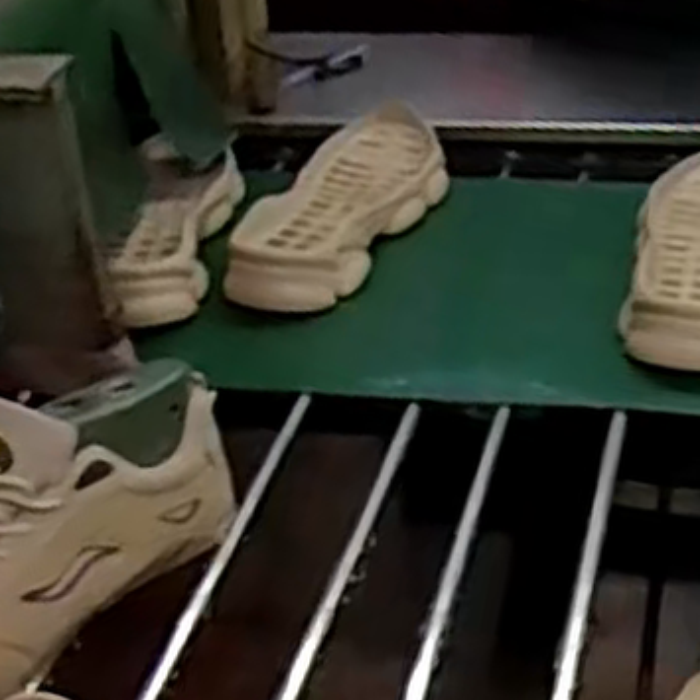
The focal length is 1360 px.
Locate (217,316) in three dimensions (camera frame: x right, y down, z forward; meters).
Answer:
(-0.099, -0.024, 1.044)

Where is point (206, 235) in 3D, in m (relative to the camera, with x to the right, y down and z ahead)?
(-0.114, -0.090, 1.109)

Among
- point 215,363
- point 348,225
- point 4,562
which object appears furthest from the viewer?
point 348,225

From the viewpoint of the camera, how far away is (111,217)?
3.620 ft

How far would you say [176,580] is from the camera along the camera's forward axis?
78.6 centimetres

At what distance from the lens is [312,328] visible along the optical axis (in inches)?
40.05

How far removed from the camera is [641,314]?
0.938 meters

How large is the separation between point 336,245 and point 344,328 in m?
0.081

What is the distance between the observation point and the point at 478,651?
106.5cm

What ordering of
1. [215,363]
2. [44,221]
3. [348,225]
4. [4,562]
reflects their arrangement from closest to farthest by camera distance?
[4,562], [44,221], [215,363], [348,225]

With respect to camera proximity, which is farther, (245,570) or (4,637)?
(245,570)

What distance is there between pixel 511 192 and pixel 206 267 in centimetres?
26.9

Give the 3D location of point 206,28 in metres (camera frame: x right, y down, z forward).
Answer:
(-0.128, -0.287, 1.275)

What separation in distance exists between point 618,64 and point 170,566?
1003 millimetres

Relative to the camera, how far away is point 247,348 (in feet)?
3.282

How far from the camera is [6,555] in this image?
0.698 m

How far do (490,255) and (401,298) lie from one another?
86mm

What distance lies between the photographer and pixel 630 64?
1.575 metres

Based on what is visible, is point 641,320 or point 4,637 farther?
point 641,320

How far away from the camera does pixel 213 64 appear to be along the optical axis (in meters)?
1.291

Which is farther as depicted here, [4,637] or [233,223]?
[233,223]

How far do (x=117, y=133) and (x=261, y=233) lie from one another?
0.488 ft

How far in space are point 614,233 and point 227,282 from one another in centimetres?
30.4
